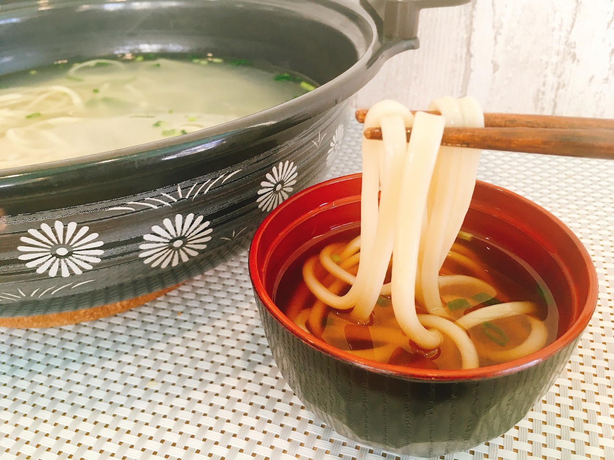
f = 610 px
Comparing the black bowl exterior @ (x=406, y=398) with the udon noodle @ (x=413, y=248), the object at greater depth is the udon noodle.
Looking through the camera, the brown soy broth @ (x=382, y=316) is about 22.2 centimeters away.
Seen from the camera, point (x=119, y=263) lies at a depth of 21.2 centimeters.
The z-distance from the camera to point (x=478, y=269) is 23.7 centimeters.
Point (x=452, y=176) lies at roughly 21.0 centimeters from the camera.
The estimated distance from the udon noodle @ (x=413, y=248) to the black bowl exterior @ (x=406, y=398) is 5.5 centimeters.
